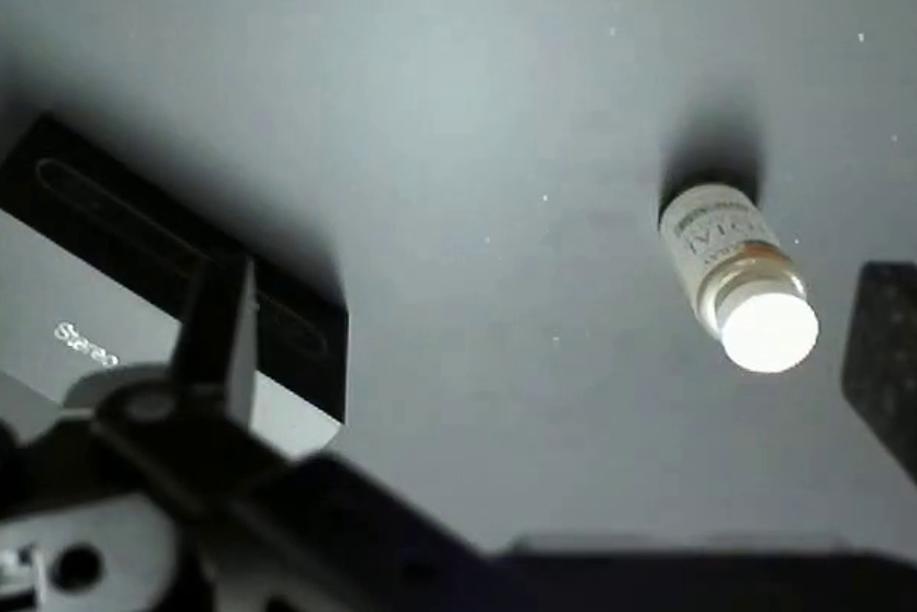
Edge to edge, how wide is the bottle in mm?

47 mm.

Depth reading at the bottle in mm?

493 mm.

